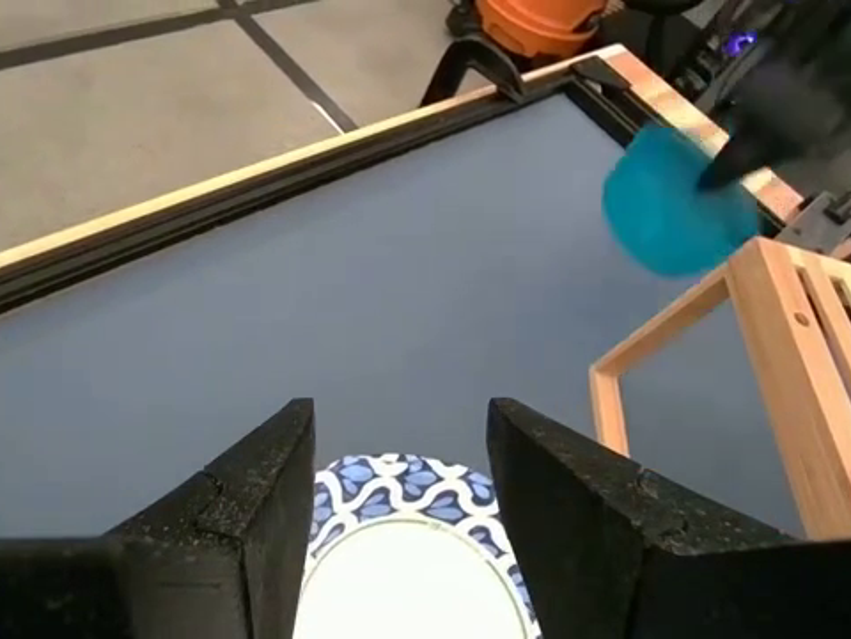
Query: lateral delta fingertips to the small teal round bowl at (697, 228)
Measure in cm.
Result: 25.1 centimeters to the right, more or less.
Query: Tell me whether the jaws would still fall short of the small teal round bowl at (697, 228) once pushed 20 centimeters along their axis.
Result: Yes.
